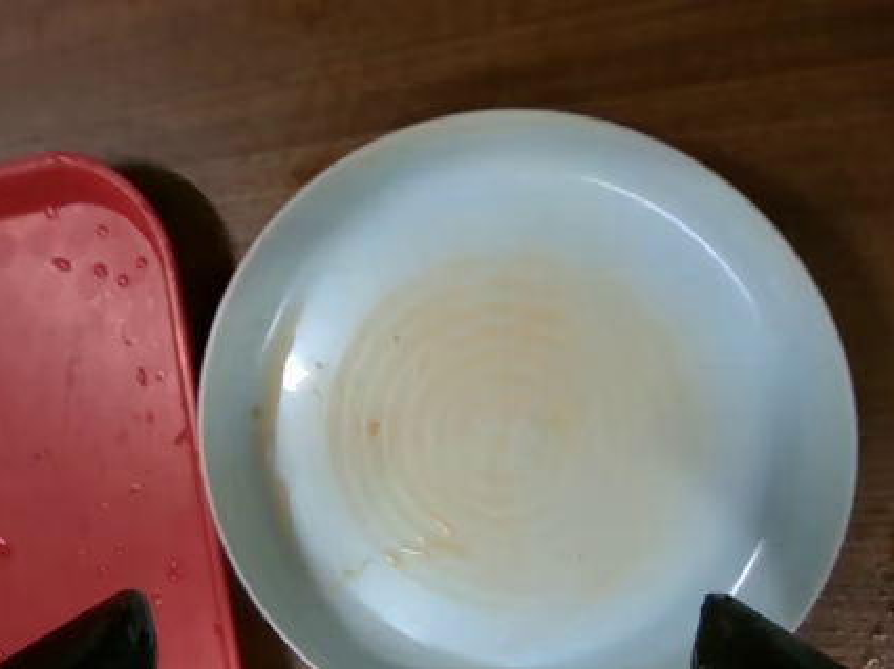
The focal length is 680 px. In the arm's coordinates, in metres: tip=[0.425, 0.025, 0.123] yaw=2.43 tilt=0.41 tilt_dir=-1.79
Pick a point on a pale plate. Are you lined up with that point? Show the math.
Pale plate: at (529, 401)
Where the gripper would land: (503, 458)
Error right in the picture ~ 0.008 m
Error up in the picture ~ 0.019 m
Picture right, in the arm's axes = (cos(yaw), sin(yaw)) = (cos(2.43), sin(2.43)) = (-0.757, 0.653)
Picture up, in the arm's axes = (-sin(yaw), cos(yaw)) = (-0.653, -0.757)
Move = error right * picture right + error up * picture up = 0.008 * (-0.757, 0.653) + 0.019 * (-0.653, -0.757) = (-0.018, -0.009) m
Target = tip + move = (0.425, 0.025) + (-0.018, -0.009) = (0.407, 0.016) m
Distance to move = sqrt((-0.018)**2 + (-0.009)**2) = 0.02012 m
Lined up (within 0.02 m)? 0.02012 >= 0.02, so no
